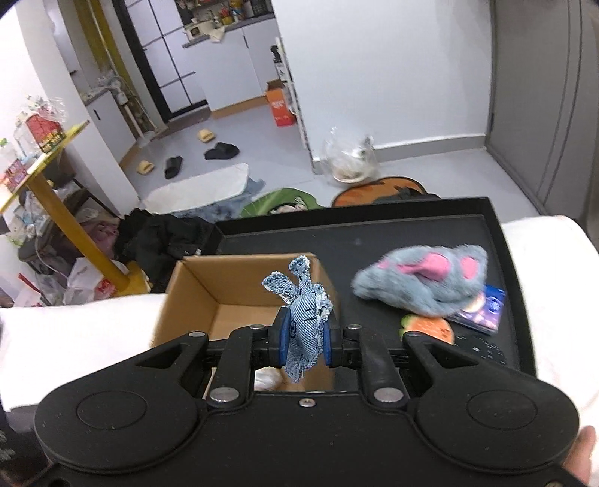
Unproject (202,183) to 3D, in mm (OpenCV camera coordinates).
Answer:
(-570, -345, 1427)

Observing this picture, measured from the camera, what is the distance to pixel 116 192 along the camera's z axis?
1.293 m

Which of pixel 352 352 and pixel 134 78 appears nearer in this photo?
pixel 352 352

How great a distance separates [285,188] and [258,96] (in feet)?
4.221

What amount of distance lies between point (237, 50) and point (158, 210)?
1.363m

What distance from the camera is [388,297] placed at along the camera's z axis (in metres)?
0.260

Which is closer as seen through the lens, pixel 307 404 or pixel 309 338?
pixel 307 404

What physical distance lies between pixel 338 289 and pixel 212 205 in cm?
109.8

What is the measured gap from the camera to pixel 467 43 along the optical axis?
2.559 feet

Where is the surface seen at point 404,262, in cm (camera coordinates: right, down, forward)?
(8.7, 1.4, 24.0)

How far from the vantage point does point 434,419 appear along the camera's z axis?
1.76 inches

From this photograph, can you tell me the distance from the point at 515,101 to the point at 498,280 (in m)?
1.046

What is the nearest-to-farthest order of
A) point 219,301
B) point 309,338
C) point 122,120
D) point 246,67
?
point 309,338 → point 219,301 → point 246,67 → point 122,120

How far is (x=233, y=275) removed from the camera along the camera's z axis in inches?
11.13

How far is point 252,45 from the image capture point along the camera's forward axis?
1.678m

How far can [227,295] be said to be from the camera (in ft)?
1.037

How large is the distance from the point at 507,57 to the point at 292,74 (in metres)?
0.909

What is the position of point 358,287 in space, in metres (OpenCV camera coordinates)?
(0.054, 0.043, 0.288)

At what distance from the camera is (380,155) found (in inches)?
46.64

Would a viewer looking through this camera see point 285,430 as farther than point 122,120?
No

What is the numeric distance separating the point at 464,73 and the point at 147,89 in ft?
9.081

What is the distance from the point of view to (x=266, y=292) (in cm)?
29.6

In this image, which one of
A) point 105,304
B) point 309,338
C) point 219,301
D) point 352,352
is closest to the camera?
point 352,352
